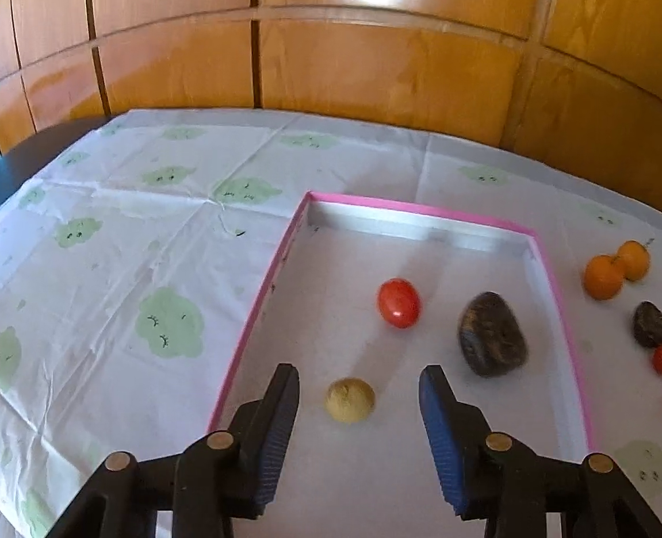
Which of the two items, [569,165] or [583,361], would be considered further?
[569,165]

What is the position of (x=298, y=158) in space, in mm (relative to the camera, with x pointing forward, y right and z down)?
(370, -36, -119)

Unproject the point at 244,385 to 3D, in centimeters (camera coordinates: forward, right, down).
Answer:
(18.0, -4.8, 6.2)

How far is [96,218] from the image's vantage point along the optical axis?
0.308m

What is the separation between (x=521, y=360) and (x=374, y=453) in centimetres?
9.9

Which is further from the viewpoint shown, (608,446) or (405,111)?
(405,111)

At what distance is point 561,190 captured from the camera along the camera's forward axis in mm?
363

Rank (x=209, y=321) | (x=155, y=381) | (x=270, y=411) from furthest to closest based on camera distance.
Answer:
(x=209, y=321) → (x=155, y=381) → (x=270, y=411)

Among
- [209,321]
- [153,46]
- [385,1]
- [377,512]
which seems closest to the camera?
[377,512]

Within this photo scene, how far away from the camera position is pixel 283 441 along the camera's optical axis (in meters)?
0.087

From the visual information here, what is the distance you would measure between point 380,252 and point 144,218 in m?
0.222

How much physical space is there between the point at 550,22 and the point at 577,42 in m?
0.044

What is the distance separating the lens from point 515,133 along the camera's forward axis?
1.387ft

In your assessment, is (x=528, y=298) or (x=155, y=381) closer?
(x=155, y=381)

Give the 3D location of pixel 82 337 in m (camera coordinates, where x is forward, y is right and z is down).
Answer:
(0.208, -0.182, 0.048)

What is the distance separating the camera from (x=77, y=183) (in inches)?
14.38

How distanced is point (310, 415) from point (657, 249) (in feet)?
1.470

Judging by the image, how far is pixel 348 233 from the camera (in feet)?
0.911

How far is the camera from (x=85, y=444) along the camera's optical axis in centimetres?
15.3

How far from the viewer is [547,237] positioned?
0.296m

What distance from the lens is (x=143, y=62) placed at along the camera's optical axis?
49.4 cm

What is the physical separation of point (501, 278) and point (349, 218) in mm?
127

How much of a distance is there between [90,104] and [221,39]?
0.387m
